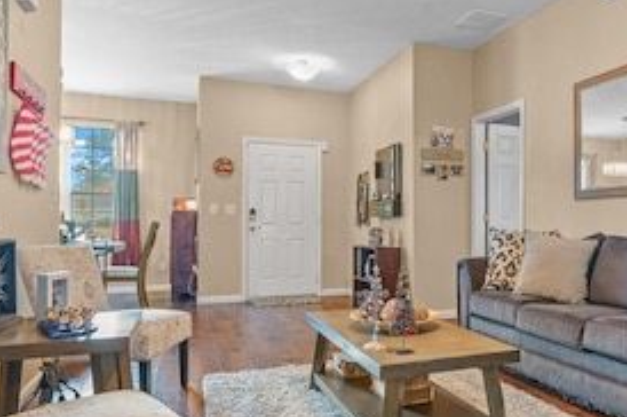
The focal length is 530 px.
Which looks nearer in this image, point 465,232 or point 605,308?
point 605,308

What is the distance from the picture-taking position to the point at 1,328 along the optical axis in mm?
2023

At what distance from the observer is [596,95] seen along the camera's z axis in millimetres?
3501

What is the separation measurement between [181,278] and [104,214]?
149cm

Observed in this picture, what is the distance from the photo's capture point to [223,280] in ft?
21.9

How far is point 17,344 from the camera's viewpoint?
1747mm

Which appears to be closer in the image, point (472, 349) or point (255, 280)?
point (472, 349)

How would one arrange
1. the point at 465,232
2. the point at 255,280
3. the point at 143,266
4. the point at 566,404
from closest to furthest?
1. the point at 566,404
2. the point at 143,266
3. the point at 465,232
4. the point at 255,280

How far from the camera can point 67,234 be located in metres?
7.17

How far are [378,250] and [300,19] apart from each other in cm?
228

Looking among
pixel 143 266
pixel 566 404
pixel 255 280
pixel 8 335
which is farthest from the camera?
pixel 255 280

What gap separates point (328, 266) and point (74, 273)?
14.8 feet

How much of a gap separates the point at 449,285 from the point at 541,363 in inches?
98.1

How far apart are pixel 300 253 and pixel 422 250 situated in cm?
221

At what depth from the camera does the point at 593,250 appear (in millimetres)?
3061

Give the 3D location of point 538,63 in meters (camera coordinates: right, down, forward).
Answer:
(1.90, -1.20, 4.17)

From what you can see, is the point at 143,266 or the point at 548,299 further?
the point at 143,266

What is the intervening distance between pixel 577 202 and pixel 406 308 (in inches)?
89.3

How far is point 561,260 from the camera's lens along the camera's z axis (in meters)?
3.05

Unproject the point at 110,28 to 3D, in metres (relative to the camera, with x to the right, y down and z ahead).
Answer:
(-1.70, -1.59, 5.26)

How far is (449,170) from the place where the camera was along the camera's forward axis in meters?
5.10

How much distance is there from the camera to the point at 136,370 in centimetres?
321

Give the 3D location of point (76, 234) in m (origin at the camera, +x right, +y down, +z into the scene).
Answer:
(-2.80, 0.35, 7.36)
